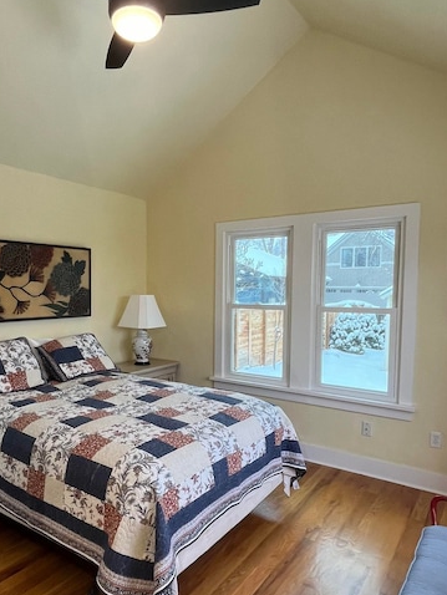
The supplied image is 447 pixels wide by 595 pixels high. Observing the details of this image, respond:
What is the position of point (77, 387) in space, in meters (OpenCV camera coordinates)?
(-1.05, 0.65, 2.90)

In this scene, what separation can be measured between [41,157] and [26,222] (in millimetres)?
517

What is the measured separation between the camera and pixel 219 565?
2.19m

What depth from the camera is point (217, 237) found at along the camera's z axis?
403cm

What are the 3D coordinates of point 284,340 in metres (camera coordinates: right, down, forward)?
(0.50, 0.39, 3.76)

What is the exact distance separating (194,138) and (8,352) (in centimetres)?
250

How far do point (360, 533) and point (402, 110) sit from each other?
2.81 metres

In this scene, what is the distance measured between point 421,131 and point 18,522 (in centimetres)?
352

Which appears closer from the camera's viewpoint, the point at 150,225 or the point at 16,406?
the point at 16,406

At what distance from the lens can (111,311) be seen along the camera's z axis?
4119mm

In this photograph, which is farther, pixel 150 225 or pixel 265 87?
pixel 150 225

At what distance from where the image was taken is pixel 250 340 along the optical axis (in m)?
3.98

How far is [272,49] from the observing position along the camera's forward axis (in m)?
3.48

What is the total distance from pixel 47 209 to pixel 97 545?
2671 millimetres

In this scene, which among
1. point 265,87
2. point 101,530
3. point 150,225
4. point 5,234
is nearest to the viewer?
point 101,530

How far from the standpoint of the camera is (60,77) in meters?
2.76

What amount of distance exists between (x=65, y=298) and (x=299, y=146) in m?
2.33

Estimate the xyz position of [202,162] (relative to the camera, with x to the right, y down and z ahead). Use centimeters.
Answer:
(-23, -126, 410)

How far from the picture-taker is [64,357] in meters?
3.15

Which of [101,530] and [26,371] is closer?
[101,530]

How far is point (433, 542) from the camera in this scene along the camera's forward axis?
1.76 metres

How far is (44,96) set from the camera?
2819mm

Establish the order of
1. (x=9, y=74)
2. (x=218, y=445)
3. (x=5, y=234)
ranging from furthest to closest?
1. (x=5, y=234)
2. (x=9, y=74)
3. (x=218, y=445)
